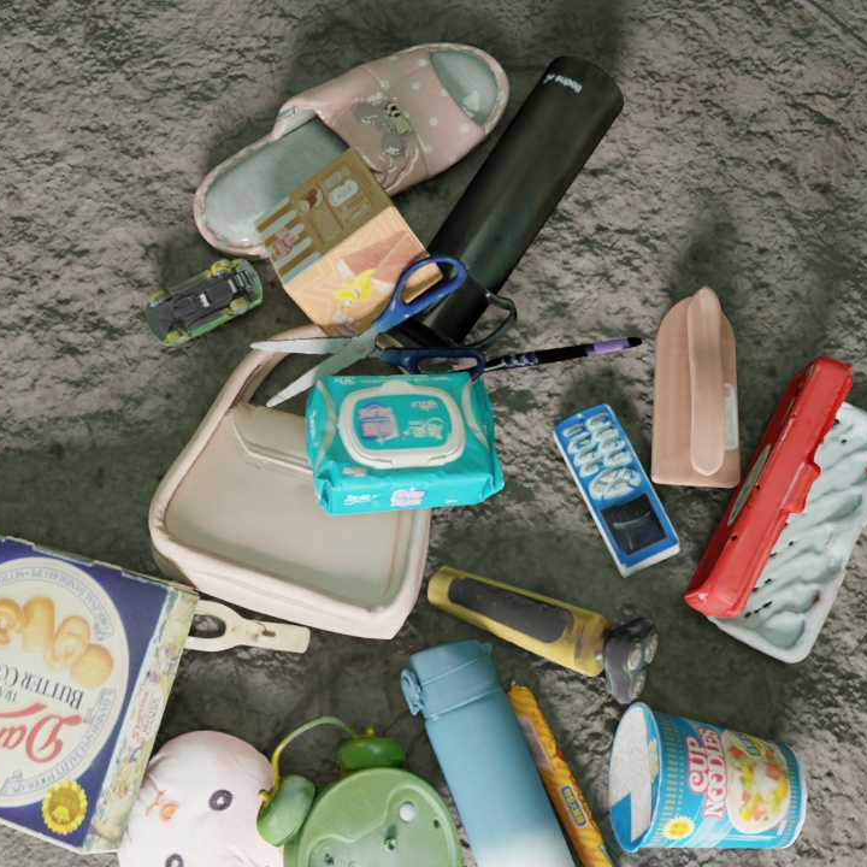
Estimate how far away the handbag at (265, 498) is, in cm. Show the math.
Edges: (189, 441), (419, 594)
Physical span parallel to the image plane ≈ 20.2 cm
Apparent span = sqrt((419 - 189)^2 + (594 - 441)^2) = 276 px
Focal length ≈ 1100 px
Distance from the camera = focal length * physical span / apparent span = 1100 * 20.2 / 276 = 80.5 cm
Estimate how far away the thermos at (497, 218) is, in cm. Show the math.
Edges: (597, 66), (415, 339)
Physical span parallel to the image plane ≈ 25.1 cm
Apparent span = sqrt((597 - 415)^2 + (339 - 66)^2) = 328 px
Distance from the camera = focal length * physical span / apparent span = 1100 * 25.1 / 328 = 84.2 cm
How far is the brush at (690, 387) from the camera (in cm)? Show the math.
Edges: (704, 286), (696, 487)
Physical span parallel to the image plane ≈ 14.8 cm
Apparent span = sqrt((704 - 696)^2 + (487 - 286)^2) = 201 px
Distance from the camera = focal length * physical span / apparent span = 1100 * 14.8 / 201 = 81.0 cm
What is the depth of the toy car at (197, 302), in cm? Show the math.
Edges: (150, 328), (257, 273)
Physical span parallel to the image plane ≈ 9.3 cm
Apparent span = sqrt((257 - 150)^2 + (328 - 273)^2) = 120 px
Distance from the camera = focal length * physical span / apparent span = 1100 * 9.3 / 120 = 85.2 cm
